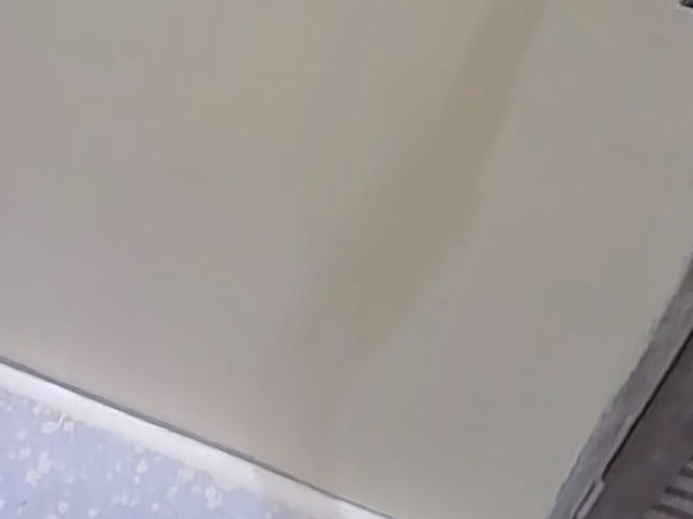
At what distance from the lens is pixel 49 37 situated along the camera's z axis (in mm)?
888

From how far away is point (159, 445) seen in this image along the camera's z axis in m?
1.116

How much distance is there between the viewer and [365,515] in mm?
1069

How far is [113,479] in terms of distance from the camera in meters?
1.071

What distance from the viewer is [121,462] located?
1.092 metres

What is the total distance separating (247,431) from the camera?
99.8 cm

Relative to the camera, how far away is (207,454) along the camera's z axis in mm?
1110
